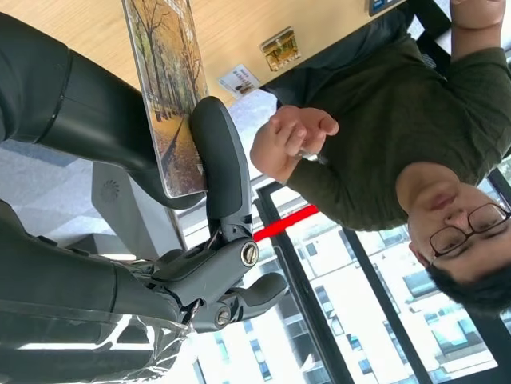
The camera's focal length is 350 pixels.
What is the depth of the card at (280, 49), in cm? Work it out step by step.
Physical size ≈ 5.5 cm
Endpoints: (266, 59), (295, 41)
Size in the image = √((295 − 266)² + (59 − 41)²) = 34 px
Depth = focal length × physical size / size in the image = 350 × 5.5 / 34 = 56.6 cm
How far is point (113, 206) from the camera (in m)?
1.33
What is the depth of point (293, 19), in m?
0.52
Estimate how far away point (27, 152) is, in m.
1.77
